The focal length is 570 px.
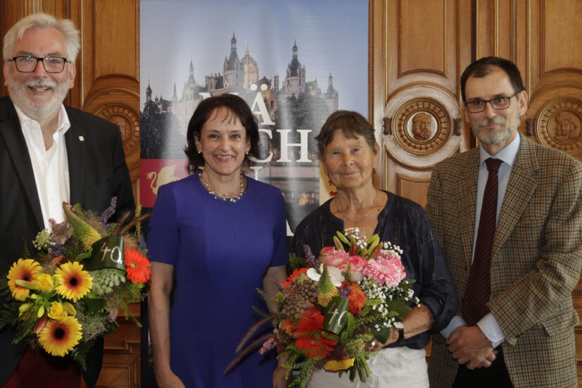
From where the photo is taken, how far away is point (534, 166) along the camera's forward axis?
7.88 ft

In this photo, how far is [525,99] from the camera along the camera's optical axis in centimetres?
250

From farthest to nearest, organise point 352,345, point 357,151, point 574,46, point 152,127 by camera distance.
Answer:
point 574,46 > point 152,127 > point 357,151 > point 352,345

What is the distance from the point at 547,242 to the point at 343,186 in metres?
0.85

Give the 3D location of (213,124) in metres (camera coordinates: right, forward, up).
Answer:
(-0.32, 2.35, 0.29)

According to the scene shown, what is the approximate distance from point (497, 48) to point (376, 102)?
0.89 metres

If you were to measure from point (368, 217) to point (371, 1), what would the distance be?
2.30m

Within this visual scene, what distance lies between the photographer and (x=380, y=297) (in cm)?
185

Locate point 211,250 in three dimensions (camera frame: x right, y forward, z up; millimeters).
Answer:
(-322, 2279, -228)

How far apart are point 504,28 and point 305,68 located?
1.58 m

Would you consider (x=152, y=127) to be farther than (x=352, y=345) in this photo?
Yes

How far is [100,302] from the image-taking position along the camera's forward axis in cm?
186

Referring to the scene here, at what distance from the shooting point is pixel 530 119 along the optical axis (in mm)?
4070

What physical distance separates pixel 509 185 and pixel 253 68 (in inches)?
64.7

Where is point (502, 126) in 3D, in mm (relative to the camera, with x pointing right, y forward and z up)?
(880, 2424, 281)

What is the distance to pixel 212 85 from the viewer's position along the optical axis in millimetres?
3336

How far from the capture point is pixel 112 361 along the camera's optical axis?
13.0ft

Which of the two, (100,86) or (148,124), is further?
(100,86)

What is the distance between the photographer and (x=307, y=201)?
3397mm

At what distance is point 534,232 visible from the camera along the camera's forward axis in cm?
233

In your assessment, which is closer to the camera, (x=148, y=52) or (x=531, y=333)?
(x=531, y=333)

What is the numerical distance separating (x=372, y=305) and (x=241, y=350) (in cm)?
68

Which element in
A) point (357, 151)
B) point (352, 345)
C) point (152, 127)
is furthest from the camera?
point (152, 127)
